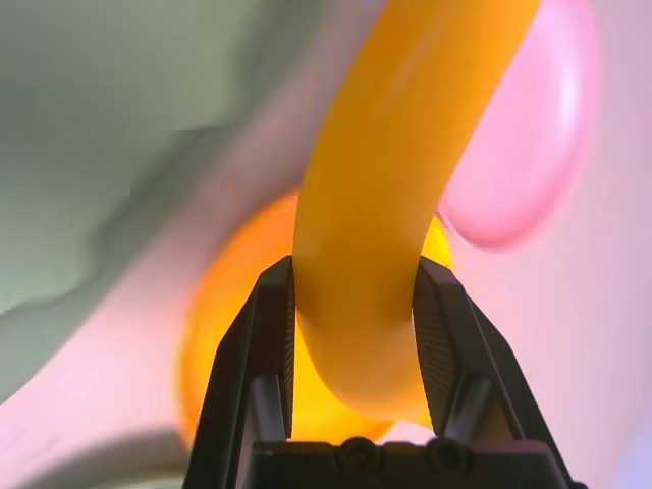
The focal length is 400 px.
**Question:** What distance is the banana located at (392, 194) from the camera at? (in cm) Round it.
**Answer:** 10 cm

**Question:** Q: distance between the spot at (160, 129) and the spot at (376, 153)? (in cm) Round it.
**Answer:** 11 cm

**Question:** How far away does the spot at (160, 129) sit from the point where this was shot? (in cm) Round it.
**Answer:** 17 cm

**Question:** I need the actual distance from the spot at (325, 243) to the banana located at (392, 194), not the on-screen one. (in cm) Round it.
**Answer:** 2 cm

